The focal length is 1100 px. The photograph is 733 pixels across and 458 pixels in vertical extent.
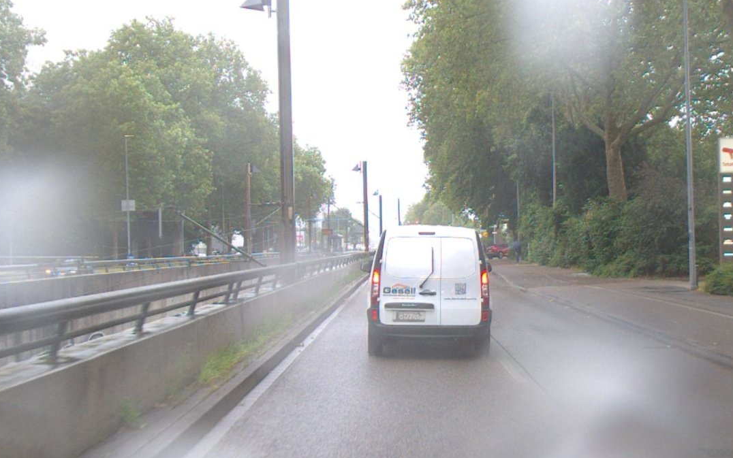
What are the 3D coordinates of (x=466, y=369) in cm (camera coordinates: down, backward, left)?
(176, -1438, -132)

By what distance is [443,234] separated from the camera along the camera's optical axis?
1465 centimetres

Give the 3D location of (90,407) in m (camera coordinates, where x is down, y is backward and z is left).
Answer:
(1.15, -7.57, 1.86)

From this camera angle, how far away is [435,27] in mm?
44802

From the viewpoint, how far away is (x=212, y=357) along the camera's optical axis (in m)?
11.7

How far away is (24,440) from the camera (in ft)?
20.1

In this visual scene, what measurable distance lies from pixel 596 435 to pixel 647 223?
1422 inches

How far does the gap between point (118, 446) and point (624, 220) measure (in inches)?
1599

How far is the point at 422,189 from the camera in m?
14.6

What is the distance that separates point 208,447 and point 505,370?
6.28 m

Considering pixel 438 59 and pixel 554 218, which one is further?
pixel 554 218

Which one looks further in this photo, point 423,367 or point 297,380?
point 423,367

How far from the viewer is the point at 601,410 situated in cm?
1040

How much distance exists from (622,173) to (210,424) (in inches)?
1701

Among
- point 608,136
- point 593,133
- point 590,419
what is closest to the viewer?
point 590,419

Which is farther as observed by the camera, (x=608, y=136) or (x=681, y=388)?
(x=608, y=136)

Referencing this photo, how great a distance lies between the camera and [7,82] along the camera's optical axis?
70546mm

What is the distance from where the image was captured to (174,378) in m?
10.3

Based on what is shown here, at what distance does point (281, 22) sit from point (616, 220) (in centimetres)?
2871

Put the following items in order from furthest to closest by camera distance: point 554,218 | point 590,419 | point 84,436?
point 554,218 > point 590,419 > point 84,436

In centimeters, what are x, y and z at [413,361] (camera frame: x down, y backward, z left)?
(168, -1458, -63)

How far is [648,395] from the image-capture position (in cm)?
1143

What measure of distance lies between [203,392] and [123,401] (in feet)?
7.82
